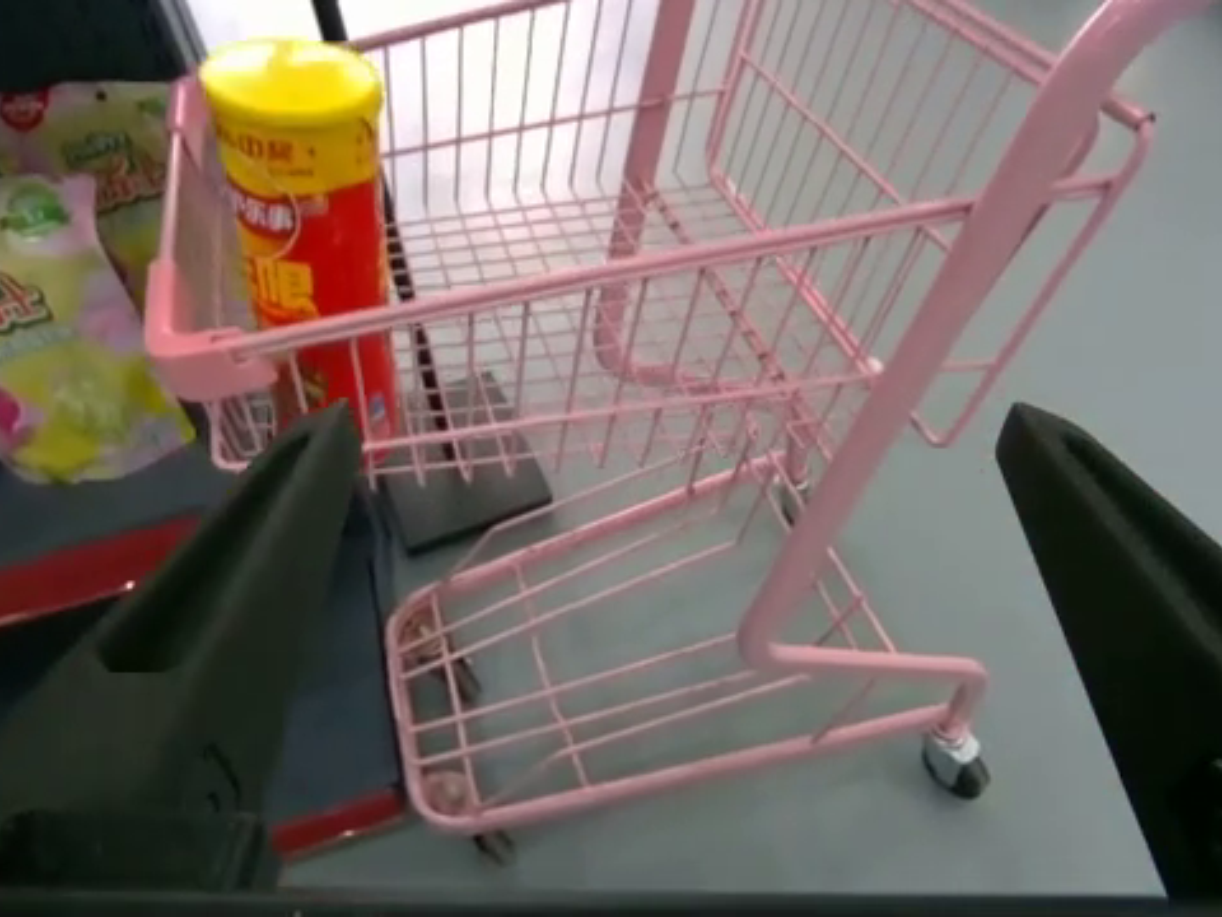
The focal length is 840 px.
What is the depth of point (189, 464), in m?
0.604
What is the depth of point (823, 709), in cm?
101.1
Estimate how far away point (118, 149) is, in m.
0.602
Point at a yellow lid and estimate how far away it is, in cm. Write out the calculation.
Position in the image: (283, 80)
Endpoints: (199, 82), (380, 82)
Size in the image = 380 - 199 = 181 px
Real size: about 6.6 cm
Distance = focal length * real size / size in the image = 840 * 6.6 / 181 = 30.6 cm
